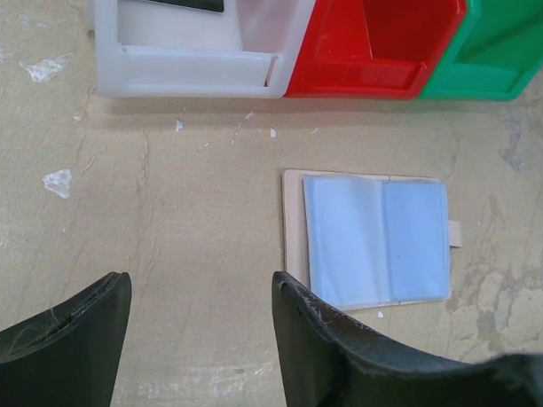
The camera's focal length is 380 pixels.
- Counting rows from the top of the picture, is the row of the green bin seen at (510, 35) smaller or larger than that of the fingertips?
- The row number is smaller for the green bin seen at (510, 35).
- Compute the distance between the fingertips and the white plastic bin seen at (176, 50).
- From the end effector fingertips to the white plastic bin seen at (176, 50) it is 13.3 centimeters.
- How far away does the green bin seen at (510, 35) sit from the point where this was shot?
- The green bin seen at (510, 35) appears at a camera distance of 30.6 centimeters.
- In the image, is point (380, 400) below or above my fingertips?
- Point (380, 400) appears below the fingertips in the image.
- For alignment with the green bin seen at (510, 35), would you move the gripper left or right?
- Relative to my fingers, the green bin seen at (510, 35) is on my right.
